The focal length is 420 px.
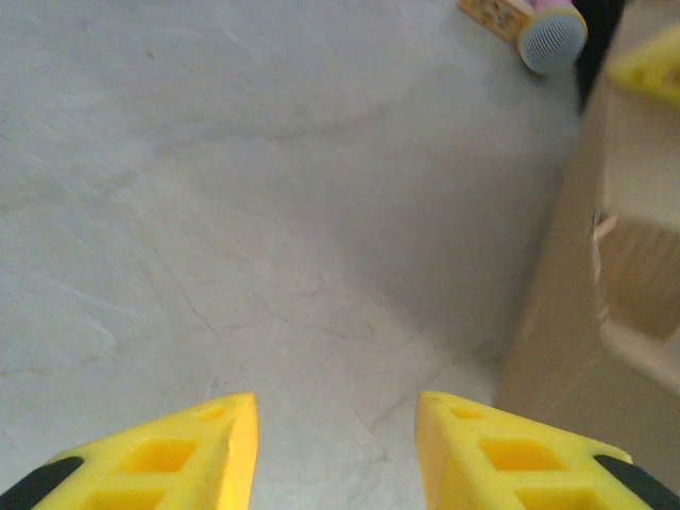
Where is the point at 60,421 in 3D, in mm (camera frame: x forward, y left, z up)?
(193, 128, -77)

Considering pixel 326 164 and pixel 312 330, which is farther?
pixel 326 164

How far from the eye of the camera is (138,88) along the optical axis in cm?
25.2

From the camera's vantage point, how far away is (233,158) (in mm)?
259

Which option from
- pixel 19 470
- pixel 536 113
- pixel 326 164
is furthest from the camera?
pixel 536 113

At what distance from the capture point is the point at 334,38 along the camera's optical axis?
12.37 inches

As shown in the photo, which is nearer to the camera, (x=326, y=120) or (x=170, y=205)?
(x=170, y=205)

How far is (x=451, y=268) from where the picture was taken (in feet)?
0.95

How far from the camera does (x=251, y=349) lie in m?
0.23

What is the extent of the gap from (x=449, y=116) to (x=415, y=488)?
26.5 centimetres

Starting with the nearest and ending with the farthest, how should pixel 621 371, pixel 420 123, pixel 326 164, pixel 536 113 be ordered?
pixel 621 371 → pixel 326 164 → pixel 420 123 → pixel 536 113

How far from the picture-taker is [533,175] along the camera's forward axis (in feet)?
1.12

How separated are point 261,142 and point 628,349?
8.73 inches

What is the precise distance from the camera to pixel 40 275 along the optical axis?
0.679 feet

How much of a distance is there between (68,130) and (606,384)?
0.924 ft

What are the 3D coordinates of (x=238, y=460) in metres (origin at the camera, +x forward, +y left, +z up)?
(0.077, 0.018, -0.038)

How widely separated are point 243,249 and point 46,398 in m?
0.12

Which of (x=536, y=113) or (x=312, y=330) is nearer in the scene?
(x=312, y=330)

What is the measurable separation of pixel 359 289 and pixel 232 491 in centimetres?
19.3

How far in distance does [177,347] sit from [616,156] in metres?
0.21

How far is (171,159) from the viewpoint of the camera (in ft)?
0.81

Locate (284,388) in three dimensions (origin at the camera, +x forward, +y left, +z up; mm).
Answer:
(230, 27, -73)

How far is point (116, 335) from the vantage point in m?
0.21
